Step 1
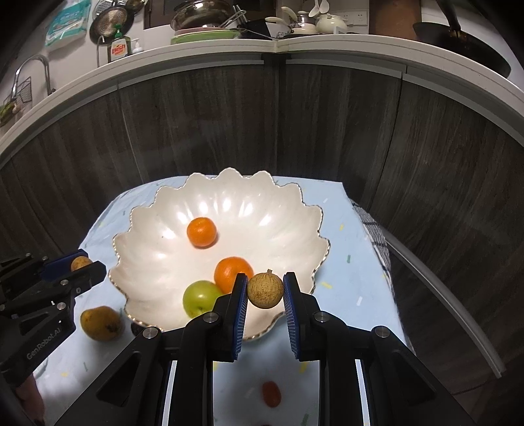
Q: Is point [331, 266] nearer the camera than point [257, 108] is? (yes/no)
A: Yes
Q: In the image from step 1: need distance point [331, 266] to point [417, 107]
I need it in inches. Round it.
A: 12 in
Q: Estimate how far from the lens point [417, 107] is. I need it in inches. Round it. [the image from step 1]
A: 9 in
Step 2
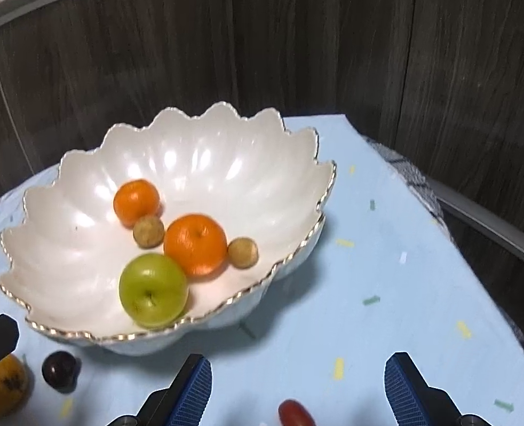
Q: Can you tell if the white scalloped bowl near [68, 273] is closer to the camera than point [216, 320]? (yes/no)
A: No
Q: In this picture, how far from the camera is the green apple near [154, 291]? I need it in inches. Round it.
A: 8 in
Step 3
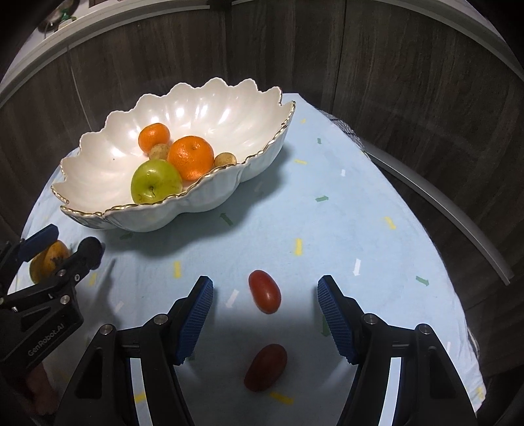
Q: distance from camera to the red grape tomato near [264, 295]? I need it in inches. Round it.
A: 5 in
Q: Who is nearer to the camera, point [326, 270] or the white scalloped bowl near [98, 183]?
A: Point [326, 270]
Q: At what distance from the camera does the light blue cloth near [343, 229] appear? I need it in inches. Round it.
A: 6 in
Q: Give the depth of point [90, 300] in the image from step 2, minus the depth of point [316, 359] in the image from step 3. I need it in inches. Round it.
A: 5 in
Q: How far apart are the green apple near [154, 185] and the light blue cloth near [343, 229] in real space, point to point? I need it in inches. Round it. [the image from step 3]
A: 6 in
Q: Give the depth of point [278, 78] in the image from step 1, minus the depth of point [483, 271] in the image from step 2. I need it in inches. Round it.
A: 4 in
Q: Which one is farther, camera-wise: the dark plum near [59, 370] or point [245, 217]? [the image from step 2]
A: Point [245, 217]
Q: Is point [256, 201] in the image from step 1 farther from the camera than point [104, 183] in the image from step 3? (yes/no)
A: Yes
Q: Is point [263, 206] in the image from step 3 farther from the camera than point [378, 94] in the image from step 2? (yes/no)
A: No
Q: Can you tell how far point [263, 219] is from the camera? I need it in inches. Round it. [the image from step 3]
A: 7 in
